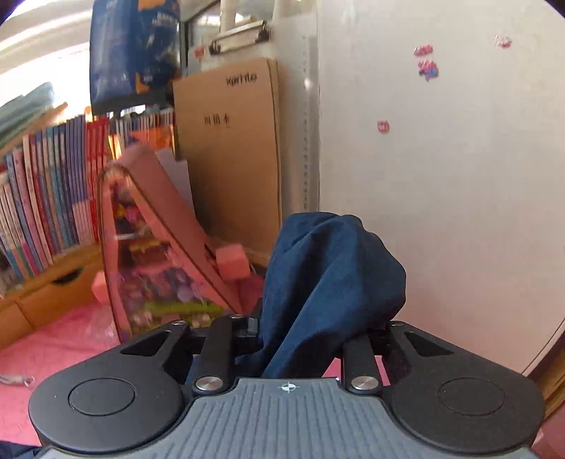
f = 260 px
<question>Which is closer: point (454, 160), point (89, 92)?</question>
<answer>Point (454, 160).</answer>
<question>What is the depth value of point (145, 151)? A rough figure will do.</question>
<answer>9 inches.</answer>
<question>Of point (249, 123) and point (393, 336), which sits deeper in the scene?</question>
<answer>Point (249, 123).</answer>
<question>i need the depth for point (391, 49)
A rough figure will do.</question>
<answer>6 inches.</answer>
